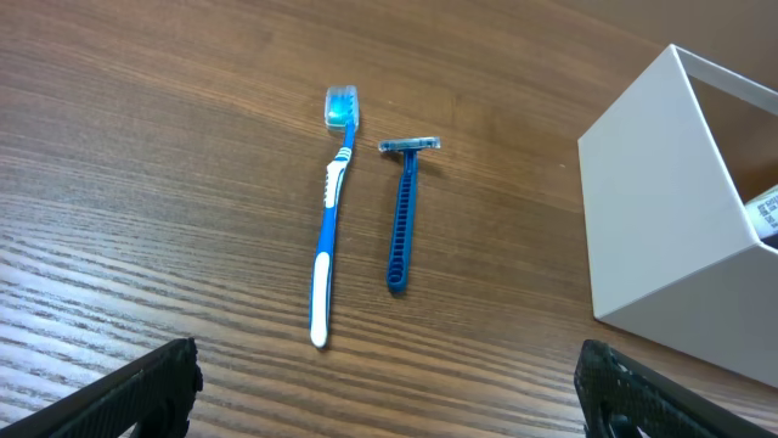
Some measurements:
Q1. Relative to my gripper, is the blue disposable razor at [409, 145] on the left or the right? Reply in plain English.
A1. With respect to the fingers, the blue disposable razor at [409, 145] is located on the right.

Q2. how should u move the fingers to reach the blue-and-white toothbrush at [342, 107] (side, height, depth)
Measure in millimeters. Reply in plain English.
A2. Getting the fingertips onto the blue-and-white toothbrush requires moving 34 mm left, 20 mm up and 218 mm forward.

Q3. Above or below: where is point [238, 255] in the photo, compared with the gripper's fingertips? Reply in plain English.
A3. In the photo, point [238, 255] is above the gripper's fingertips.

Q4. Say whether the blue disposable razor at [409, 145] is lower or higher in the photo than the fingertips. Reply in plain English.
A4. The blue disposable razor at [409, 145] is higher in the photo.

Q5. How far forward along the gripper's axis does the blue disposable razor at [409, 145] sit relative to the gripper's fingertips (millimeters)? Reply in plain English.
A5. Along where the gripper points, the separation between its tips and the blue disposable razor at [409, 145] is 201 mm.

